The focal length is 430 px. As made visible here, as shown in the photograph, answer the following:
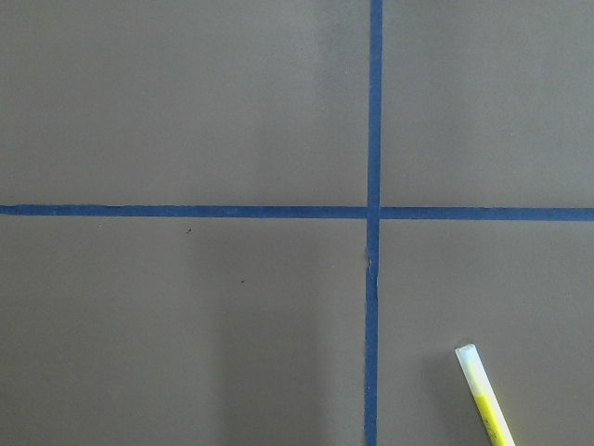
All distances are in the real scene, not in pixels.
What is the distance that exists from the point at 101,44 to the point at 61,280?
0.22m

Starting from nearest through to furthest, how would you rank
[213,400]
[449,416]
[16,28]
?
[449,416]
[213,400]
[16,28]

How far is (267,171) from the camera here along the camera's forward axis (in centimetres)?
37.1

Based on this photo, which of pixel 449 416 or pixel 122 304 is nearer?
pixel 449 416

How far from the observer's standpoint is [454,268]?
0.35 m

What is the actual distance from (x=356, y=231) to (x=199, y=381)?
0.19 m

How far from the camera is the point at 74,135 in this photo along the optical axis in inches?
15.57

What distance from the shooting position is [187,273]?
377 mm

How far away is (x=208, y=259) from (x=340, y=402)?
164mm

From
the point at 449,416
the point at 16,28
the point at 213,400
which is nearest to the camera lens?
the point at 449,416

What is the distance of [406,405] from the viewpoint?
1.144 ft

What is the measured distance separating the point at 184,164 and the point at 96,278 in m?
0.13

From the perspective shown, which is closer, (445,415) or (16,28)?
(445,415)

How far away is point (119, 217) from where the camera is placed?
1.270ft

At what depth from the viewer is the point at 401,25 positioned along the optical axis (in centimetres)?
36.2

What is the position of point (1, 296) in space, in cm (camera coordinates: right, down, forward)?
(-27.6, 7.0, 39.8)

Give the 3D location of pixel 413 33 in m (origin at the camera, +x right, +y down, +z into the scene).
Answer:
(0.097, -0.158, 0.361)

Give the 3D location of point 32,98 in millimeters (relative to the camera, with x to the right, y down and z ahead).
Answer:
(-249, -116, 402)

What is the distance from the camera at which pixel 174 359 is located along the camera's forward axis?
1.229ft

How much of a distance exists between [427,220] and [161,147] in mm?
240

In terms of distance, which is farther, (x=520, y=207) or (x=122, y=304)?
(x=122, y=304)

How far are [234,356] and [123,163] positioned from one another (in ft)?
0.65

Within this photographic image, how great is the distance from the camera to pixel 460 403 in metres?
0.34
